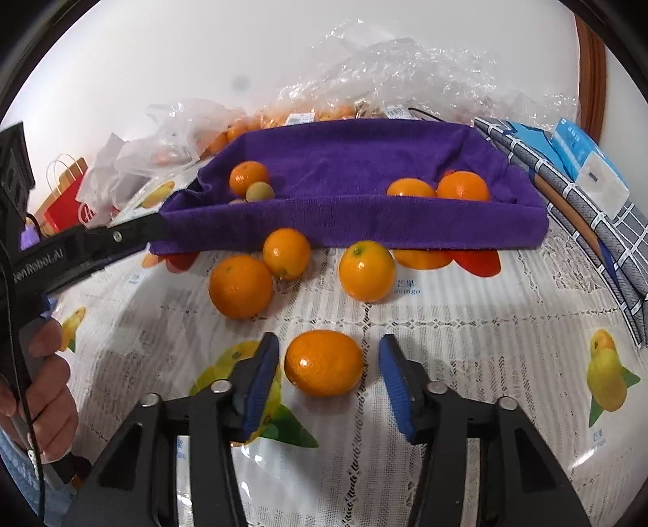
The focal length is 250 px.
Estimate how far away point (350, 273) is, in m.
0.13
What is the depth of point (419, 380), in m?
0.08
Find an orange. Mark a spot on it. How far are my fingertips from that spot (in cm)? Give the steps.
Where the fingertips would meet: pixel (331, 344), depth ≈ 12.9 cm
Orange: pixel (322, 363), depth ≈ 10.1 cm
Ahead = object depth - fingertip depth = 10.1 - 12.9 = -2.8 cm
Right of the fingertips ≈ -0.4 cm
Down from the fingertips ≈ 0.0 cm
Total distance = √(ahead² + right² + down²) = √((-2.8)² + (-0.4)² + 0.0²) = 2.8 cm
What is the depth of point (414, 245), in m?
0.16
